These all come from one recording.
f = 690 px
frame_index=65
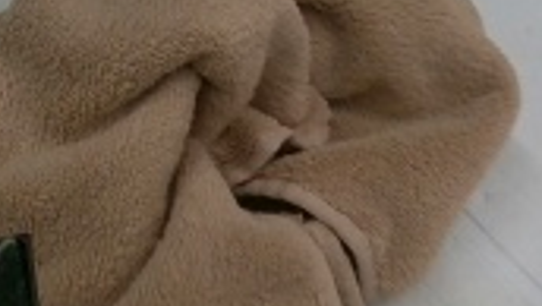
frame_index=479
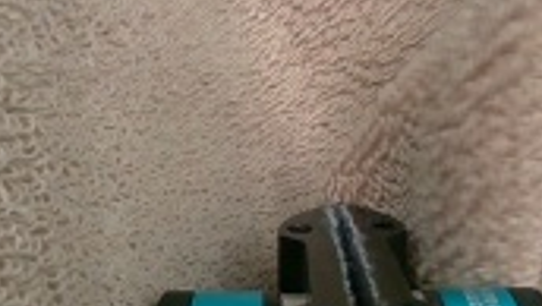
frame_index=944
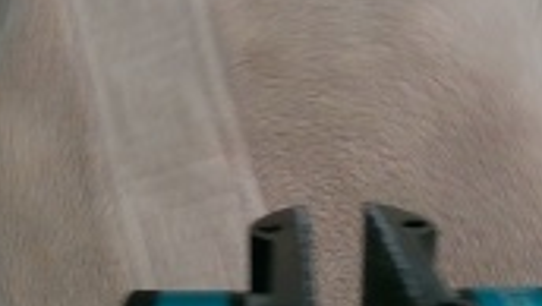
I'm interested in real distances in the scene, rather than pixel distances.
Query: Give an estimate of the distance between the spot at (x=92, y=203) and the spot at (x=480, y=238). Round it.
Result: Approximately 0.13 m.
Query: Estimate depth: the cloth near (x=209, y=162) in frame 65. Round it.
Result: Approximately 0.21 m.
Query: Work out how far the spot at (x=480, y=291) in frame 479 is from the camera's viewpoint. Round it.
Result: Approximately 0.09 m.
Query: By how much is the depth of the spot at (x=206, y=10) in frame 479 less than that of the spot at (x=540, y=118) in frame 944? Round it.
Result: 0.13 m.
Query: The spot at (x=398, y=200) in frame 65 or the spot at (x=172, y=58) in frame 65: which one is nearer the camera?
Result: The spot at (x=172, y=58) in frame 65.
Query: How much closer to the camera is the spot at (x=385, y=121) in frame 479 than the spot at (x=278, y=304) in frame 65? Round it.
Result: 0.05 m.
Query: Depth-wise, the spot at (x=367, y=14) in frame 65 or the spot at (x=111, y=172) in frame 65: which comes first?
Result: The spot at (x=111, y=172) in frame 65.
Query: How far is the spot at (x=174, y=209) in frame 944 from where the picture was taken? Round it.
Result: Approximately 0.23 m.
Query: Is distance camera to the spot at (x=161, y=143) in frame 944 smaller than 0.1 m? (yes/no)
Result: No.
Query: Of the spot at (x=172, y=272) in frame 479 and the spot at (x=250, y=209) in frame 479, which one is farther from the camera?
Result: The spot at (x=250, y=209) in frame 479.
